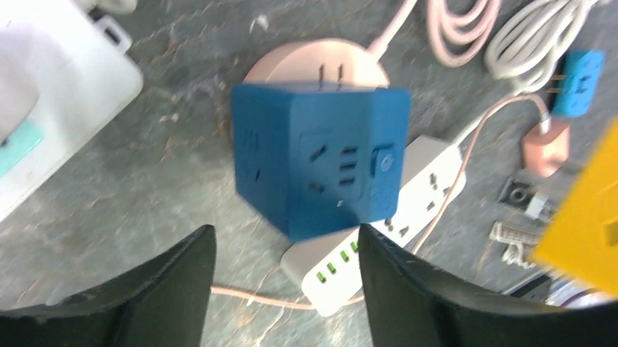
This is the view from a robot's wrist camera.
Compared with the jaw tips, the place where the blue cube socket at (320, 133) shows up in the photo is higher.
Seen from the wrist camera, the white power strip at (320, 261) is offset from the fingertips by 2.2 centimeters right.
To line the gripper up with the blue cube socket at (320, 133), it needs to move 1.3 centimeters right.
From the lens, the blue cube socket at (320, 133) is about 12.5 centimeters away.
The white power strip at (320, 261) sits 22.6 centimeters from the camera.
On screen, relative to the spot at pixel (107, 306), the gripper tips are higher.
